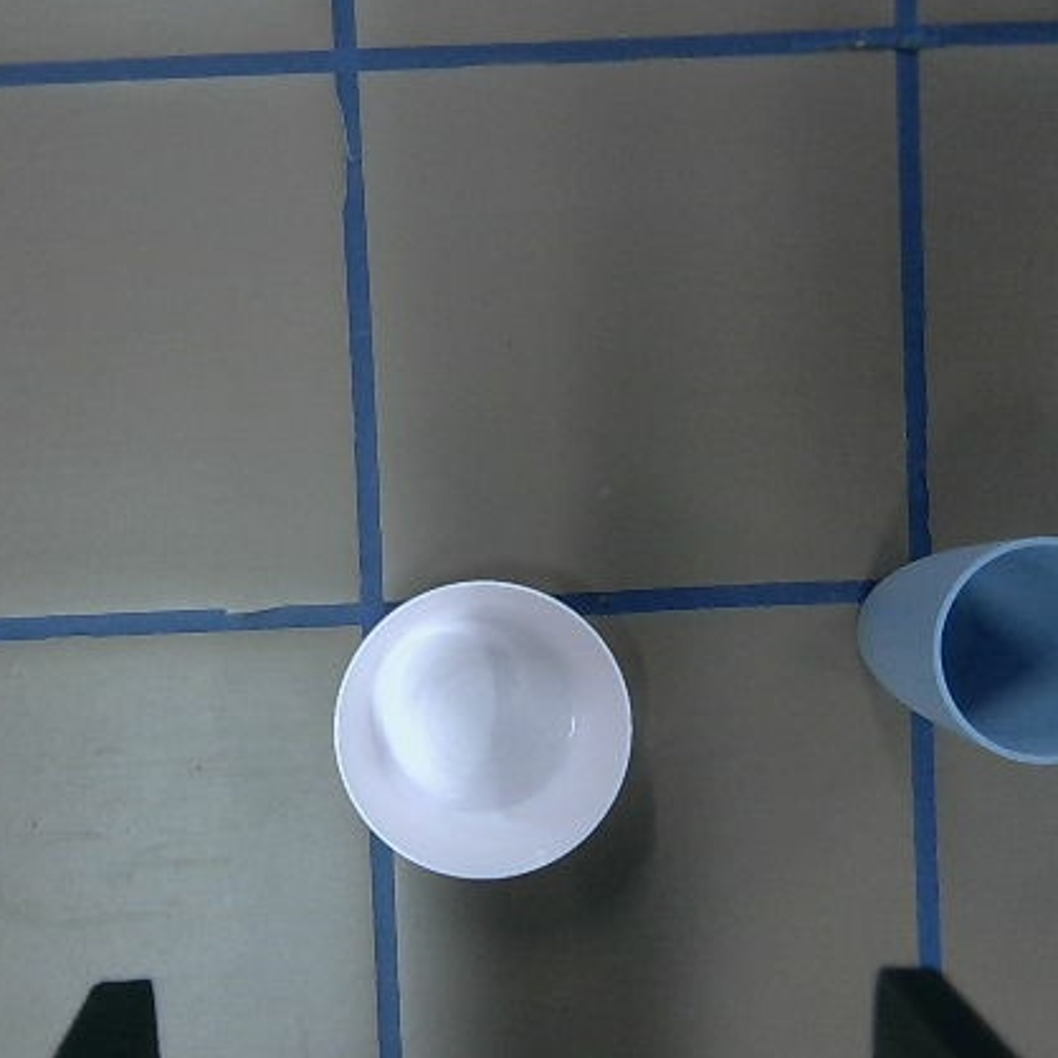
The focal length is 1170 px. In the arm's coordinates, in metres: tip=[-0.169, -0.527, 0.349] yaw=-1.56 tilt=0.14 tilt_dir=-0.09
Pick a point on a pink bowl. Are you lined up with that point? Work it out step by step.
Pink bowl: at (482, 725)
Spot straight below the gripper: (442, 729)
Gap right in the picture ≈ 0.017 m
Gap up in the picture ≈ 0.002 m
Picture right, in the arm's axes = (cos(yaw), sin(yaw)) = (cos(-1.56), sin(-1.56)) = (0.011, -1.000)
Picture up, in the arm's axes = (-sin(yaw), cos(yaw)) = (1.000, 0.011)
Move = gap right * picture right + gap up * picture up = 0.017 * (0.011, -1.000) + 0.002 * (1.000, 0.011) = (0.002, -0.017) m
Goal = tip + move = (-0.169, -0.527) + (0.002, -0.017) = (-0.167, -0.544) m
Distance to move = sqrt(0.002^2 + (-0.017)^2) = 0.017 m
Lined up (within 0.02 m)? 0.017 < 0.02, so yes
